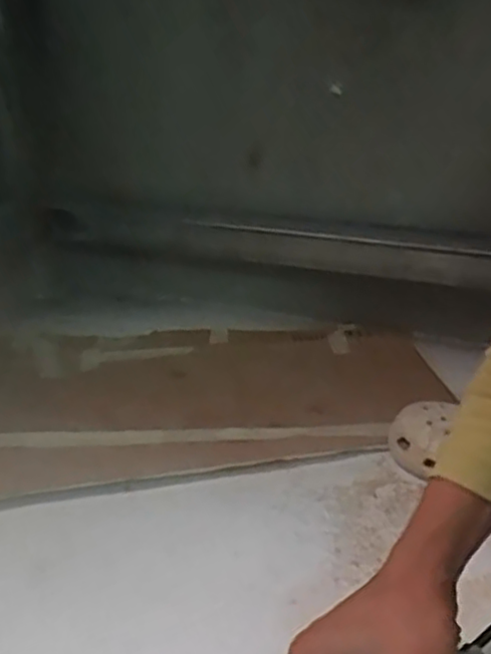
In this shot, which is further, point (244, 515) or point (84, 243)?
point (84, 243)

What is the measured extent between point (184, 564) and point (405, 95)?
25.34 inches

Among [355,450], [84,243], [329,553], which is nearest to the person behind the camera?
[329,553]

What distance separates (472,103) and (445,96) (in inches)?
1.41

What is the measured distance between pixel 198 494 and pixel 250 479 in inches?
2.04

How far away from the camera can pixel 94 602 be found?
21.18 inches

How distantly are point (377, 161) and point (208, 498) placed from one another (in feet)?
1.701

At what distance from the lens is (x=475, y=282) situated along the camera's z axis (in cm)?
86.4

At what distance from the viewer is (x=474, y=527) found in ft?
1.312

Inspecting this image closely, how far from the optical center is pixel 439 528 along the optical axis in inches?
15.42

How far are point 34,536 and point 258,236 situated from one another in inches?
20.14

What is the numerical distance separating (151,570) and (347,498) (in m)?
0.193

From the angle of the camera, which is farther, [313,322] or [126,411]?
[313,322]

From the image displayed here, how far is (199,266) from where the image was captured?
101.4 cm

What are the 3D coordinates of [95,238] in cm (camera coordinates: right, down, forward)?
(-22.9, -13.6, 106.6)

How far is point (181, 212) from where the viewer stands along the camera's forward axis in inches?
43.41

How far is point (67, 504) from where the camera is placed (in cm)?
63.9

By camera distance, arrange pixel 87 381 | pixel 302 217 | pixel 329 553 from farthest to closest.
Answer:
pixel 302 217, pixel 87 381, pixel 329 553

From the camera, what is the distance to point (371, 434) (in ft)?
2.394

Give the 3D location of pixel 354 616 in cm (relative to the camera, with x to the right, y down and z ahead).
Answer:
(6.1, 16.1, 38.2)

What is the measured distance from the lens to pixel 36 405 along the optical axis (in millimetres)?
796

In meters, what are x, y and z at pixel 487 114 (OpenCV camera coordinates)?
(0.303, -0.266, 0.861)

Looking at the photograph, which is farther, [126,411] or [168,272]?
[168,272]
